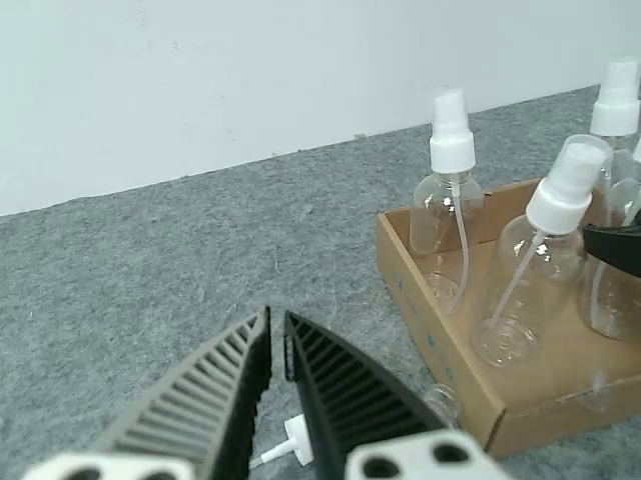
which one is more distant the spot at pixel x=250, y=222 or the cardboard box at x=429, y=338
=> spot at pixel x=250, y=222
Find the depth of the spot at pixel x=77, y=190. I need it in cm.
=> 44.5
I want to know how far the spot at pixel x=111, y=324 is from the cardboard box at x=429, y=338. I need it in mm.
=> 209
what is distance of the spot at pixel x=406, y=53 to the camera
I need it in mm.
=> 443
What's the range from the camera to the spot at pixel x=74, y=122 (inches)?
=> 16.0
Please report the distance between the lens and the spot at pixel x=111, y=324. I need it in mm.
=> 306
